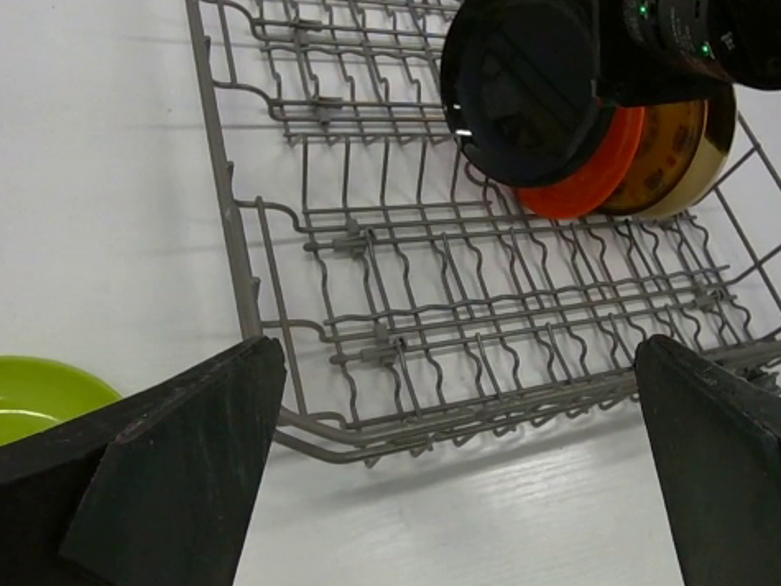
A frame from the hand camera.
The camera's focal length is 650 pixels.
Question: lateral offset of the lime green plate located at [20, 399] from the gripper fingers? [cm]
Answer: left by 23.2 centimeters

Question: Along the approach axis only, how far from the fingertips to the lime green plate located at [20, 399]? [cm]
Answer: 7.5 centimeters

